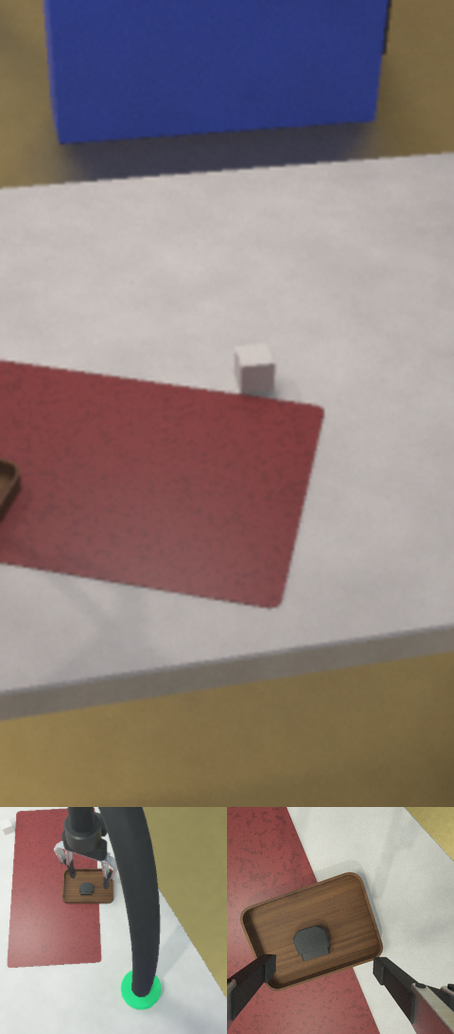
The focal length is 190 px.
Find the depth of the plug at pixel (312, 943). Report lengths in meters.
Answer:
0.19 m
What's the depth of the tray at pixel (308, 910) in this frame? Report lengths in meters.
Answer:
0.20 m
Any idea how far the tray at pixel (308, 910) is from the plug at pixel (312, 943)? Report lengths in meters.
Answer:
0.03 m
Let me know whether the spot at (426, 971) is farther from the camera than 0.4 m. Answer yes or no.
Answer:
No
Depth estimate for the spot at (439, 976), please. Report lengths in meters.
Answer:
0.22 m
Give me the range from the camera to the spot at (348, 874). Report lengths in meters.
Answer:
0.18 m
